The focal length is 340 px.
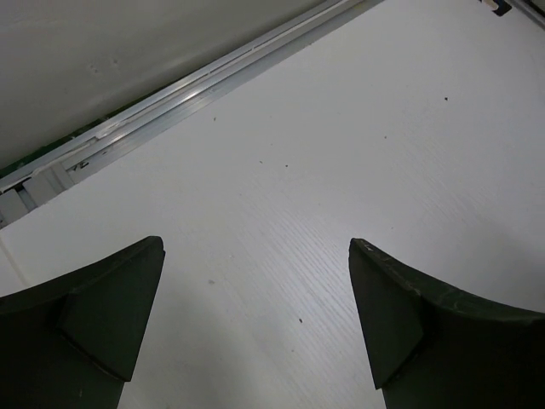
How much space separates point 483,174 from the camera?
366mm

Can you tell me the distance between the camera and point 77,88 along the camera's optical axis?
0.340 metres

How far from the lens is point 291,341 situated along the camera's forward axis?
0.290 meters

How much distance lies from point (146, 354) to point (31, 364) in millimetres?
233

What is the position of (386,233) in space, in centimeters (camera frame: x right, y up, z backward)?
(12.0, -2.5, -33.2)

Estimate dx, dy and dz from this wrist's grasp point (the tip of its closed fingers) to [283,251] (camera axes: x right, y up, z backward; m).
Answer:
(0.022, -0.025, -0.166)

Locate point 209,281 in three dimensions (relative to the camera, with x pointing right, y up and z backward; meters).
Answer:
(-0.050, -0.066, -0.300)

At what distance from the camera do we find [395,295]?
9.6 cm

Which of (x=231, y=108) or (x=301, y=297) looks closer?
(x=301, y=297)

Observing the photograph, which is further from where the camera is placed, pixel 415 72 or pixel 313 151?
pixel 415 72

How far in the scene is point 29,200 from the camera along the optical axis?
31.6 cm

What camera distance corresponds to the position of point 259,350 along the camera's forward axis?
0.285 meters

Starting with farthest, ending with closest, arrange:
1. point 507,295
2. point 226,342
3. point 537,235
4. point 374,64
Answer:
point 374,64, point 537,235, point 507,295, point 226,342

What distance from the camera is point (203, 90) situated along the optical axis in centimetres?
38.1

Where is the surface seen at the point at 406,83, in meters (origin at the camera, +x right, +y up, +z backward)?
(0.169, 0.149, -0.398)

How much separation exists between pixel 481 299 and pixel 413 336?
0.062ft

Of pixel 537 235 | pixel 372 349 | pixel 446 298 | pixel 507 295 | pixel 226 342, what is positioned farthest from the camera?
pixel 537 235

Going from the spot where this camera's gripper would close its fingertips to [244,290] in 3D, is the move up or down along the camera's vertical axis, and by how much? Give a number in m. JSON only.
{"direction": "down", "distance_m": 0.058}

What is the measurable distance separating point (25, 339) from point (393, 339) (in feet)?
0.303

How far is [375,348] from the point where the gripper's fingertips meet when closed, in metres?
0.064

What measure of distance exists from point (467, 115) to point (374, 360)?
378mm

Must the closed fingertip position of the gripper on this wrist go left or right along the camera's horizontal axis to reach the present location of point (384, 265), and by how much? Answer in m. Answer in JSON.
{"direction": "right", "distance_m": 0.044}

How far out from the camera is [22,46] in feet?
0.898

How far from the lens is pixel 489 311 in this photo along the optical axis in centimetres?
6.8

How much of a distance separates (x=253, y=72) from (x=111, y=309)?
1.138ft

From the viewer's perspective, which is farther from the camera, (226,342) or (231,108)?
(231,108)

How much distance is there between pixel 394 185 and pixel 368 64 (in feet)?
0.521
